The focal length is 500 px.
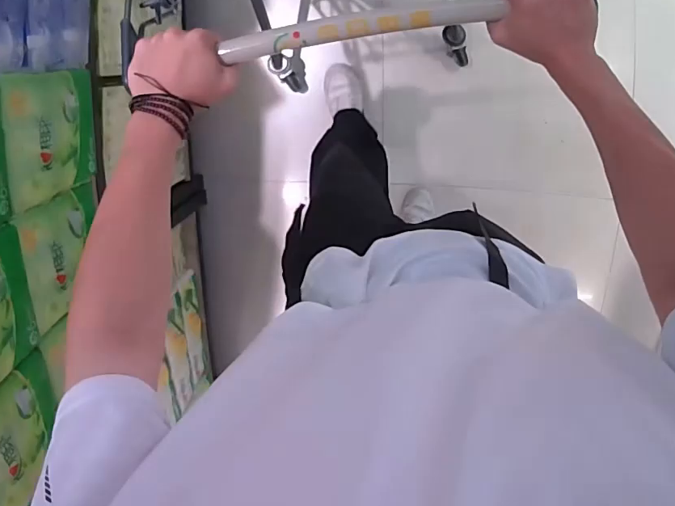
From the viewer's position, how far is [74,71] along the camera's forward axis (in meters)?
0.725

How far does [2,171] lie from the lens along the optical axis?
579 mm

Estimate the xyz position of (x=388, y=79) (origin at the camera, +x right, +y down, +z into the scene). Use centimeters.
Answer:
(14.8, -49.3, 135.2)

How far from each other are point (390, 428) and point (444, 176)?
1.238m

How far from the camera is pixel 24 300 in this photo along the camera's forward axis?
0.642 meters

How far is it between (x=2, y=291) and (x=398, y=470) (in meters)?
0.613

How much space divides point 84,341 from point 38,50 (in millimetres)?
589

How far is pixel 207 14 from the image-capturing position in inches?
47.67

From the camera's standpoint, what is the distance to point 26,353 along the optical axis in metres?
0.644

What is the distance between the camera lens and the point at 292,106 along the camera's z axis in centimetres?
140.6

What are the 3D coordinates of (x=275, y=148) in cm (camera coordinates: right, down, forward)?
(-18.2, -31.3, 145.9)

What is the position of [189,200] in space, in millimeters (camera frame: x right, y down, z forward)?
(-439, -159, 1435)

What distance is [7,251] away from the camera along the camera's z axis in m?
0.599

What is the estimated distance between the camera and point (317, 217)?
78.2cm

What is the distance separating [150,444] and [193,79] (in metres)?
0.342

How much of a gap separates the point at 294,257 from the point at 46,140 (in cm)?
43.8

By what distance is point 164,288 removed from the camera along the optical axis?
393 mm
